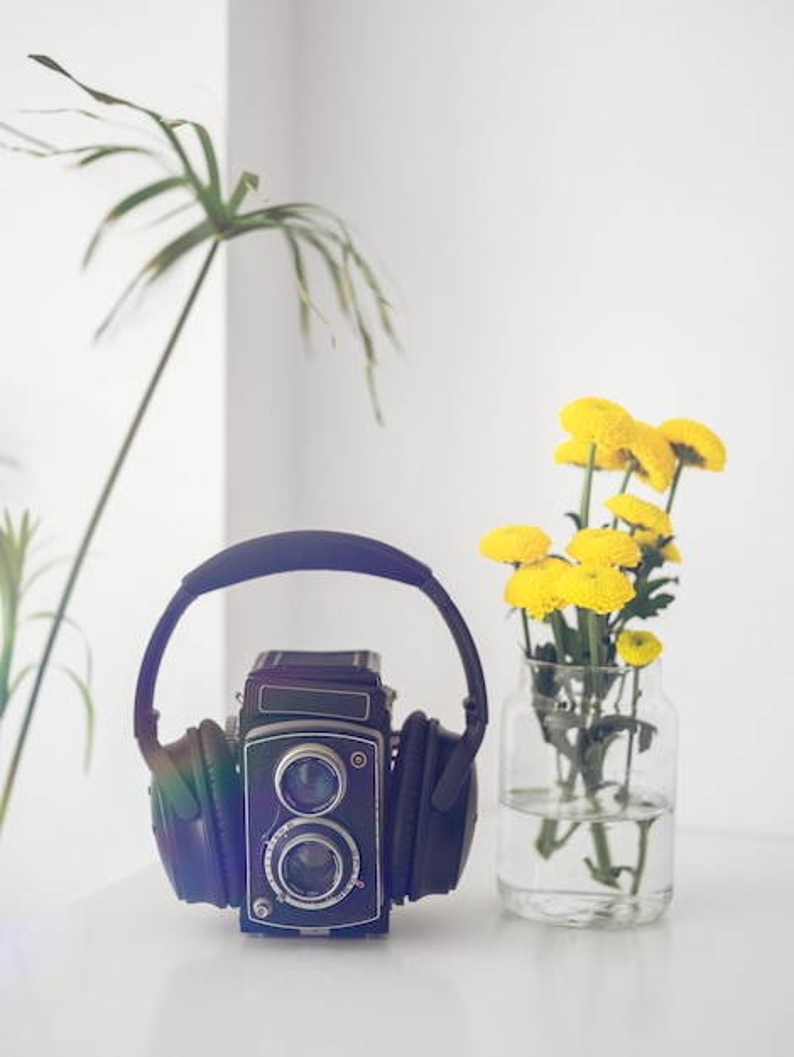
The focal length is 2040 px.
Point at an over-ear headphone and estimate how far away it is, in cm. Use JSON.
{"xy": [213, 764], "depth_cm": 102.3}
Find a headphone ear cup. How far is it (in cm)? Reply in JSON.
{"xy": [406, 804], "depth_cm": 102.6}
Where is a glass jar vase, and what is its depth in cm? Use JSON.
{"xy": [588, 796], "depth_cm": 105.3}
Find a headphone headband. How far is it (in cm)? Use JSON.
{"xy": [294, 561], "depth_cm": 102.8}
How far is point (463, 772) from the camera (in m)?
1.02
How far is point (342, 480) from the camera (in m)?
1.38
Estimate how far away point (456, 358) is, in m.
1.34
